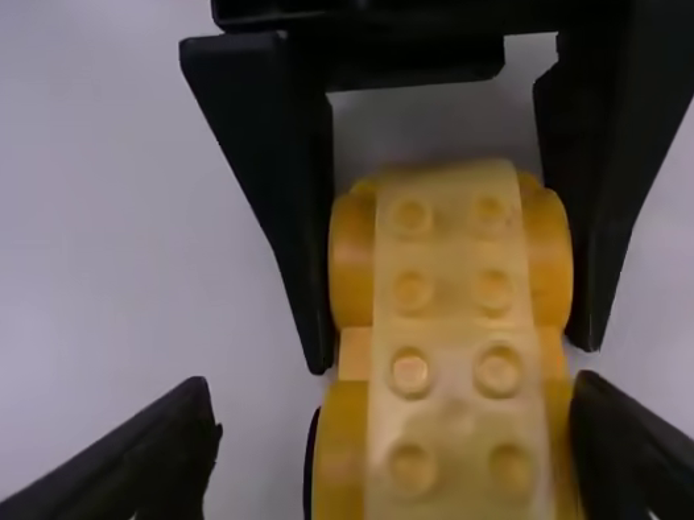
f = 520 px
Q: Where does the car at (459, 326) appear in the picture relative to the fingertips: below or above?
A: above
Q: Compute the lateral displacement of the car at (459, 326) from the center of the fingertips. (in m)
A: right 0.013 metres
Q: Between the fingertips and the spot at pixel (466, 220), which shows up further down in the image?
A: the fingertips
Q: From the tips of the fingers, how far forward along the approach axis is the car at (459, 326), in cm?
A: 1.0 centimetres
